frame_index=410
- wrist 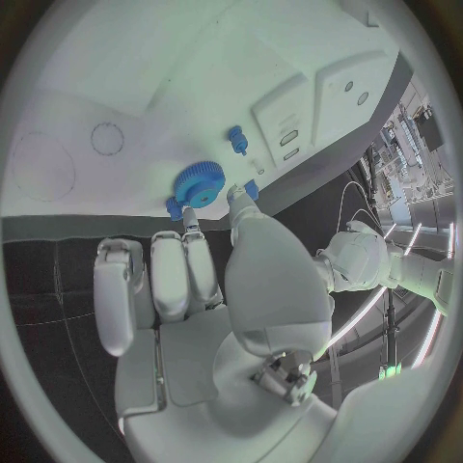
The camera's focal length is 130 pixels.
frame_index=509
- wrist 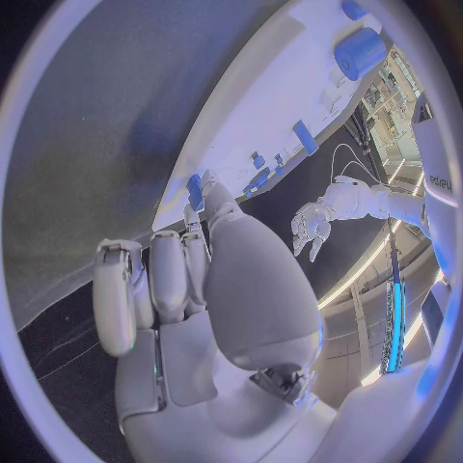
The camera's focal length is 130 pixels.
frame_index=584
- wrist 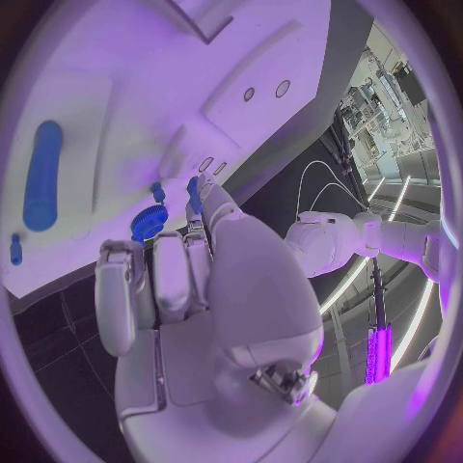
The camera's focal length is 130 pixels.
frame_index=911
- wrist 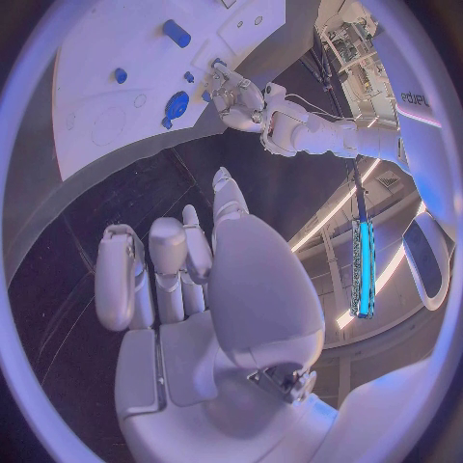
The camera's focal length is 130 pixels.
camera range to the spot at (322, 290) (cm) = 212
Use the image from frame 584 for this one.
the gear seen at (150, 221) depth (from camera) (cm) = 16
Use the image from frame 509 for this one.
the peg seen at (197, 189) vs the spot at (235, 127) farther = peg seen at (197, 189)
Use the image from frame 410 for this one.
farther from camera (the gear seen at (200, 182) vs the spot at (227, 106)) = gear seen at (200, 182)
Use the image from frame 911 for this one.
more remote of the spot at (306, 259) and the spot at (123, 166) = spot at (306, 259)
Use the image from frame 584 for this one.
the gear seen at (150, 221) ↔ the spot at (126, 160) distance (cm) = 9
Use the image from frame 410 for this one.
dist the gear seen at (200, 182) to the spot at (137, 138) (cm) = 7
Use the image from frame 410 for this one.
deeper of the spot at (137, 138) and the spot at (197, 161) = spot at (197, 161)
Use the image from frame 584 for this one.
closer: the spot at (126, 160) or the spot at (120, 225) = spot at (126, 160)
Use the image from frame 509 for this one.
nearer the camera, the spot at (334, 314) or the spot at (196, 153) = spot at (196, 153)
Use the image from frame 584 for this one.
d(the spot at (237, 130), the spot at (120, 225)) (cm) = 18
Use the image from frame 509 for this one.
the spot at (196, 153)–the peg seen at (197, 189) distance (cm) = 4
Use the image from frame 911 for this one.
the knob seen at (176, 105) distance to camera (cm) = 22
